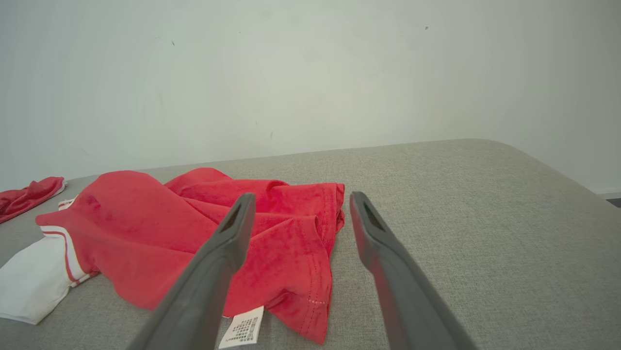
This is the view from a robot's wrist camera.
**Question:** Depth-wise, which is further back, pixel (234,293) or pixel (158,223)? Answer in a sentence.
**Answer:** Pixel (158,223) is the more distant one.

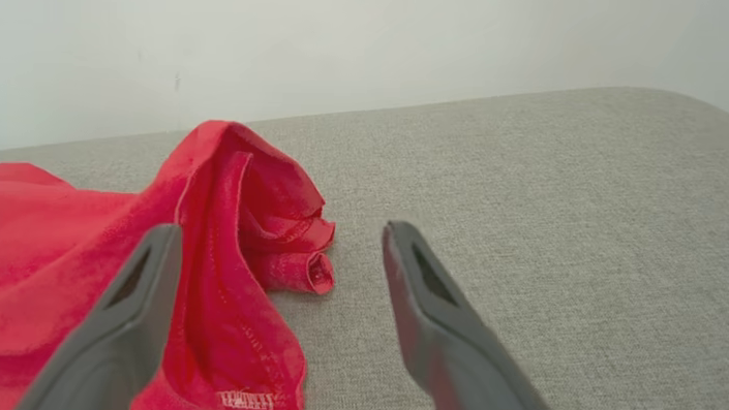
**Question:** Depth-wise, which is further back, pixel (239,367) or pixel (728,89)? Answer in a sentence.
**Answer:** Pixel (728,89) is the more distant one.

